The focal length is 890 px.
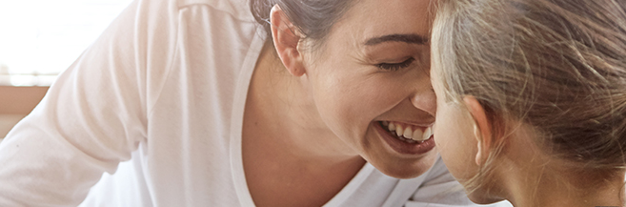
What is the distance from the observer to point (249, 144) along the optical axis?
122 centimetres

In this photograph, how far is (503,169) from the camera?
0.73m

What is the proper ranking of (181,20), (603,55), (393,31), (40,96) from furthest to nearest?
1. (40,96)
2. (181,20)
3. (393,31)
4. (603,55)

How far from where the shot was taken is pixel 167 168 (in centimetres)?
120

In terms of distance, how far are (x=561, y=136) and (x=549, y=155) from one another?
0.02 m

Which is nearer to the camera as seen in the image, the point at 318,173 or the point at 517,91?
the point at 517,91

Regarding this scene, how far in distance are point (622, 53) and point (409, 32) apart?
0.26m

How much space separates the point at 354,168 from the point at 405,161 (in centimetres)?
27

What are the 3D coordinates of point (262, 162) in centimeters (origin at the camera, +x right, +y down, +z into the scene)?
(-7, 8, 123)

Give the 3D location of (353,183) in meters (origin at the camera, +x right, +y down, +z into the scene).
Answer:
(0.05, 0.10, 1.17)

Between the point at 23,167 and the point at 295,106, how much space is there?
36 cm

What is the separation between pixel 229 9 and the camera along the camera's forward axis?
119 centimetres

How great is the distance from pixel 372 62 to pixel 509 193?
22 cm

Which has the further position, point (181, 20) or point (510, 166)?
point (181, 20)

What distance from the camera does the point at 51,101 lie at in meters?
1.09

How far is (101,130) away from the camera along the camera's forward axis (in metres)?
1.10

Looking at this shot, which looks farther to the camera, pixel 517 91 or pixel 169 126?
pixel 169 126

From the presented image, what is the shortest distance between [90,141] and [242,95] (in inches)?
8.3

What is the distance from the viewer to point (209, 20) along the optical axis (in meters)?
1.18

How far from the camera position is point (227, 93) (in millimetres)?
1187

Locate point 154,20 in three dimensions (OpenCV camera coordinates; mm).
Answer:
(-206, -109, 1146)

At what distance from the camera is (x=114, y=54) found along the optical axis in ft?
3.68

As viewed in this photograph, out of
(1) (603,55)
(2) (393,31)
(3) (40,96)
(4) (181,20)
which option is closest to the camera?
(1) (603,55)
